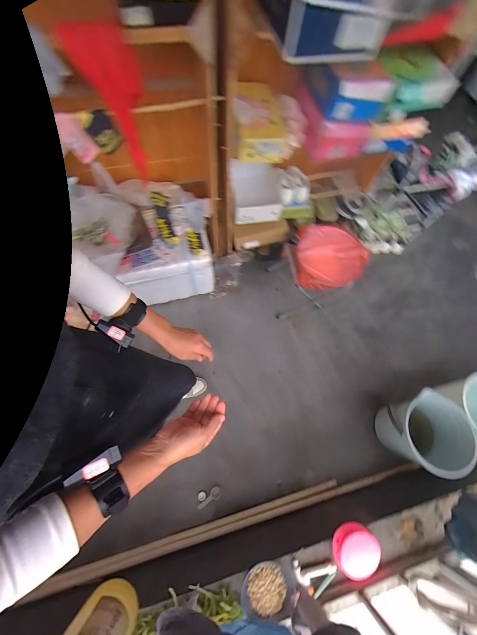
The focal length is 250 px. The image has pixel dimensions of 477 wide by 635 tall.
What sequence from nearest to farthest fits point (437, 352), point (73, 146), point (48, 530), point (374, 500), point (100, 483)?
1. point (48, 530)
2. point (100, 483)
3. point (73, 146)
4. point (374, 500)
5. point (437, 352)

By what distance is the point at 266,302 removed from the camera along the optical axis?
139.8 centimetres

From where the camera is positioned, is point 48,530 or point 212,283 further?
point 212,283

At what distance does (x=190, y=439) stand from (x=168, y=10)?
35.58 inches

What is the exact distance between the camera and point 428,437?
101.4 centimetres

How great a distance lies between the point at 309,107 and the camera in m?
0.779

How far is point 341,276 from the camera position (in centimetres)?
102.4

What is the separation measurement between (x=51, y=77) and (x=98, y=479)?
832 mm

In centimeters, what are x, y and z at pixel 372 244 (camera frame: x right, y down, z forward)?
(78.6, -43.1, 145.4)

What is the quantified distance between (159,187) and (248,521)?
1451mm

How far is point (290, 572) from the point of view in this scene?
795 mm

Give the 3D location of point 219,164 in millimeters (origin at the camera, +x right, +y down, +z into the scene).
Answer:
(-74, -592, 960)

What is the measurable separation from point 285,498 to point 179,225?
1.269 metres

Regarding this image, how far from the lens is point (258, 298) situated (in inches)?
55.25

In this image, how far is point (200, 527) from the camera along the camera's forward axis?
3.344 feet

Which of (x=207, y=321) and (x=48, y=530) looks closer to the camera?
(x=48, y=530)

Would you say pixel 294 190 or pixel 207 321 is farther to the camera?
pixel 207 321

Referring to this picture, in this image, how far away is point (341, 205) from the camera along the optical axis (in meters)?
1.228

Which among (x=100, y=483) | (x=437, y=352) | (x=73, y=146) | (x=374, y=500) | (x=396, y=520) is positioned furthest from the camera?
(x=437, y=352)

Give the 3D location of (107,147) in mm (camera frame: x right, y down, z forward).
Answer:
(-401, -520, 759)

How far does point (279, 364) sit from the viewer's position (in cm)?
127.5

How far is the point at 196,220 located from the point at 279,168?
0.442 meters

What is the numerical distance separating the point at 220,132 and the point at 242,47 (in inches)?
10.38
